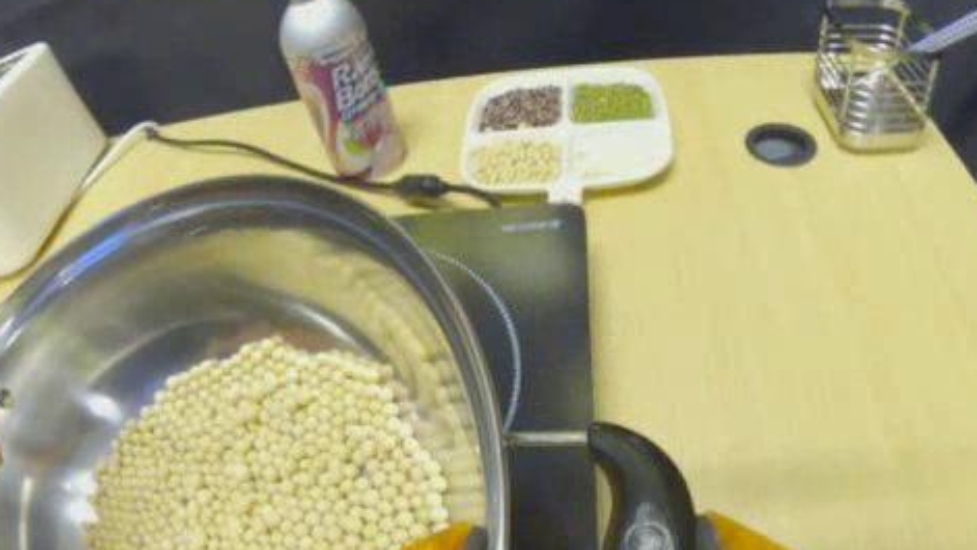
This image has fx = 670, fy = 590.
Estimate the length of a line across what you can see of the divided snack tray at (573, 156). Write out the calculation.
True span ≈ 15.7 cm
Edges: (465, 134), (671, 134)
Span in pixels = 671 - 465 = 206 px
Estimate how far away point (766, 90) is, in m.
0.51
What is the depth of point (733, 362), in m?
0.33
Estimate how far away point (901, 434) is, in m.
0.29
